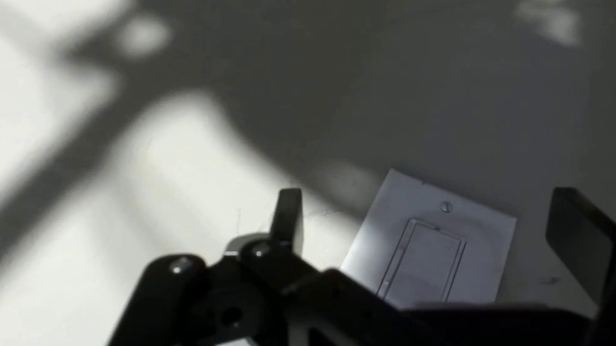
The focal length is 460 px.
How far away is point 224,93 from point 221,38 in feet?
0.191

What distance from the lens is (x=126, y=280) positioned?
9.97 inches

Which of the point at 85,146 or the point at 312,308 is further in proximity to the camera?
the point at 85,146

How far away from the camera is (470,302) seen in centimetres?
23.5

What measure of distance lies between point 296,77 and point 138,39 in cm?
12.8

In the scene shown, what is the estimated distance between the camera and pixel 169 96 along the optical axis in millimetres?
326

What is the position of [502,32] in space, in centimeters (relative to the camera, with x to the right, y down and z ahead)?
(15.9, -11.5, 36.0)

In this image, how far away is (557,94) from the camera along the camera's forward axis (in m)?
0.321

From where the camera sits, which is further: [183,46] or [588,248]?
[183,46]

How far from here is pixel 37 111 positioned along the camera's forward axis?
322 mm

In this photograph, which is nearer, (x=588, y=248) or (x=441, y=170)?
(x=588, y=248)

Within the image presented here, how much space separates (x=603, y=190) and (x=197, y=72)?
28.6 cm

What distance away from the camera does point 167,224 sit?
270 millimetres

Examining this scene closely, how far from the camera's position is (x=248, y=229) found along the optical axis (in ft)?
0.873

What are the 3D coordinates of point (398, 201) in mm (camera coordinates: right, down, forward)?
(54, 17, 270)

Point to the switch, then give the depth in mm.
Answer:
(429, 256), 250 mm

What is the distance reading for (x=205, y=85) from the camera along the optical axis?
1.086 ft

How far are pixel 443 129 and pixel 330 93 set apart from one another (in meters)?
0.083
